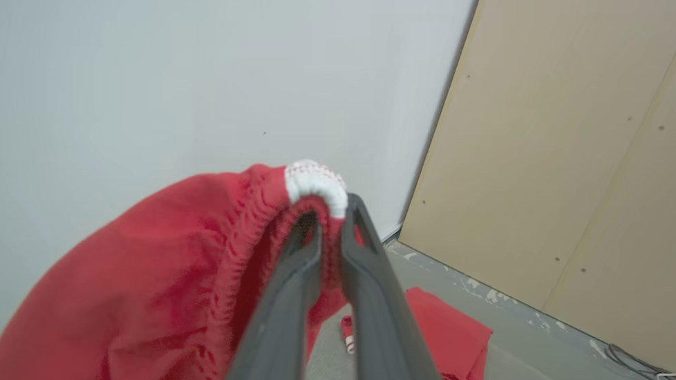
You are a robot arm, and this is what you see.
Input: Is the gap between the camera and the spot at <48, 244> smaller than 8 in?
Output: No
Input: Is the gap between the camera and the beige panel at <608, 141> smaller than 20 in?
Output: No
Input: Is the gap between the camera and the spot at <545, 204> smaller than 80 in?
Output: Yes
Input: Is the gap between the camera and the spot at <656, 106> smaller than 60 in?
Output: Yes
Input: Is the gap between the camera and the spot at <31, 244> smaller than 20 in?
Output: Yes
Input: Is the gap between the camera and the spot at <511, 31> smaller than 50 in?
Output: Yes
